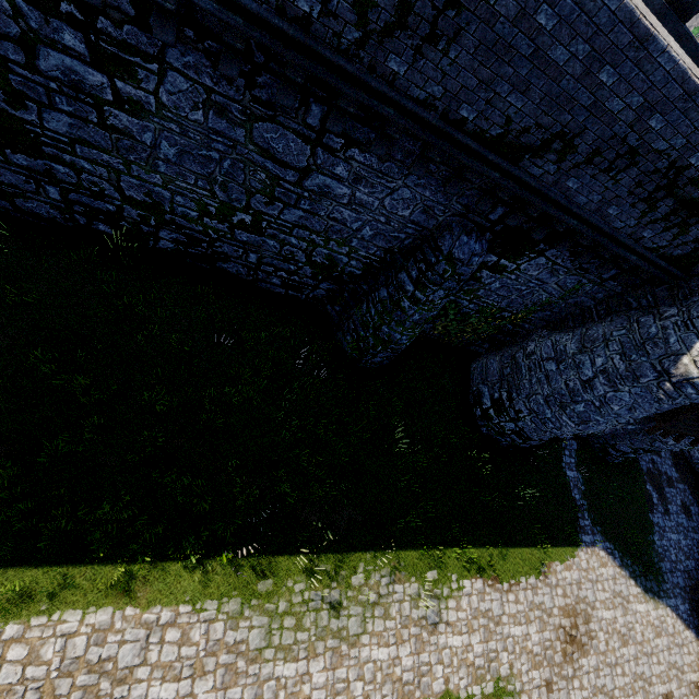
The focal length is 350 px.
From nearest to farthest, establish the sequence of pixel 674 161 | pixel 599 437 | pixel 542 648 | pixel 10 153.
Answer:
pixel 674 161 → pixel 10 153 → pixel 542 648 → pixel 599 437

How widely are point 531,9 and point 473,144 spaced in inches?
77.7

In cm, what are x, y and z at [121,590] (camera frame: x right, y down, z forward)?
(-512, 541, 785)

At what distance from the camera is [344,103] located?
6199 millimetres

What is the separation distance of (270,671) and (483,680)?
7057 mm

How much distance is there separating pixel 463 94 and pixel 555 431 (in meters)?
11.8

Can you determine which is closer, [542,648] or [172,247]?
[172,247]

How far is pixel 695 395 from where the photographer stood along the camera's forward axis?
9.85 metres

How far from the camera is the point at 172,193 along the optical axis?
8.66 metres

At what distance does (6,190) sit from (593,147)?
13.4 meters

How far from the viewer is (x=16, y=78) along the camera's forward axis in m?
6.35

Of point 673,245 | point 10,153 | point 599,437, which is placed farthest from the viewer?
point 599,437

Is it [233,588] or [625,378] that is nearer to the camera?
[233,588]

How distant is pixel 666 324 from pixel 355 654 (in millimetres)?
12816

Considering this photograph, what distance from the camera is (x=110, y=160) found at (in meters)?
7.84

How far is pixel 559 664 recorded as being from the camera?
12523mm

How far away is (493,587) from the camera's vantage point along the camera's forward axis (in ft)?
40.4

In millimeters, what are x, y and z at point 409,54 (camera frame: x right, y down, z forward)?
(915, -4540, 5371)

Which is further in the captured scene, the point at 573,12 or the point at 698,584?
the point at 698,584

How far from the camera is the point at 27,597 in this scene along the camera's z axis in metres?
7.21

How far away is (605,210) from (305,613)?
12.5 m

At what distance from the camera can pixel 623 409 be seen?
1108cm

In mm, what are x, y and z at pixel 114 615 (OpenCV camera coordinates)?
(-5172, 5844, 7680)
